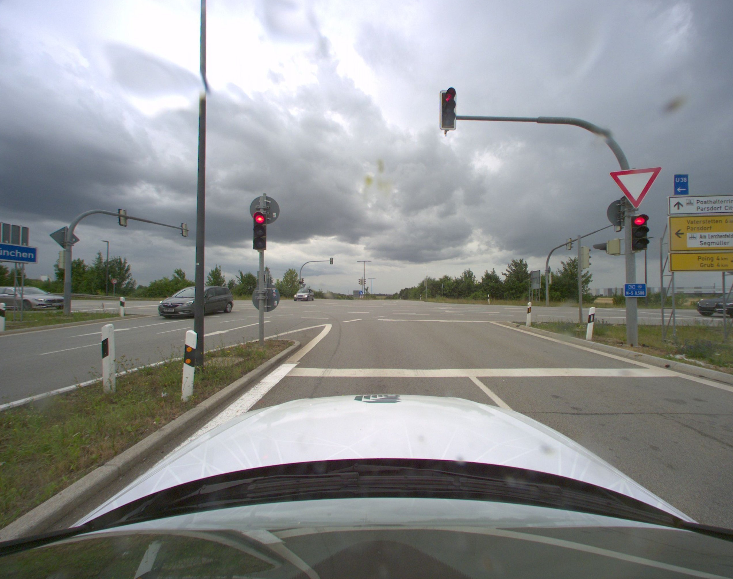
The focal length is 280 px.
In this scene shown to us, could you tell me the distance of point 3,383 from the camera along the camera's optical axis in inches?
187

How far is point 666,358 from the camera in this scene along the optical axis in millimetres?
5566

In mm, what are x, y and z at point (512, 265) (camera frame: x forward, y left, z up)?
(42202, -22414, 3682)

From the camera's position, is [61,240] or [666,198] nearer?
[666,198]

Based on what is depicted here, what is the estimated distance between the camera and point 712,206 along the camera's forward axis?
816cm

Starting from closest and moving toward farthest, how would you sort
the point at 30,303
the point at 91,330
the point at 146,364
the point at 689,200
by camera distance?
the point at 146,364, the point at 689,200, the point at 91,330, the point at 30,303

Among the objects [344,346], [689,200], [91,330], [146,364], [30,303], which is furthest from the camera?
[30,303]

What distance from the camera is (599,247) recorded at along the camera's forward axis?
25.5ft

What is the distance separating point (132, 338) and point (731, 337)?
65.3 ft

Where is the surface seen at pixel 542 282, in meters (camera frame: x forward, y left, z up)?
(37.21, -23.92, 0.89)

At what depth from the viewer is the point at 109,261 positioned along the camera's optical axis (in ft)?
130

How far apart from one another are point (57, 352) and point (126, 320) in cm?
732

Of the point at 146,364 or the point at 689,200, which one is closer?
the point at 146,364

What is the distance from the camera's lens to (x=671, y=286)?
678 cm

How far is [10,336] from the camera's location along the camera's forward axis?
9.55 metres

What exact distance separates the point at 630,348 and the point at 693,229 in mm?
4913

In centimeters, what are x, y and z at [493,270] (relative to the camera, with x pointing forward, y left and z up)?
(4365, -2015, 291)

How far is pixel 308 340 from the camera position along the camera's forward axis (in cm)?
835

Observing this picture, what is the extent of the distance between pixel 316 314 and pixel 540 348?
11.8 meters

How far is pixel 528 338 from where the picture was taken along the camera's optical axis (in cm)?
855

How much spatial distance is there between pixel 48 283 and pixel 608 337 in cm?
6065

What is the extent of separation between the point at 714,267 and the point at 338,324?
12478mm

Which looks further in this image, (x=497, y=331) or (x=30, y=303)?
(x=30, y=303)
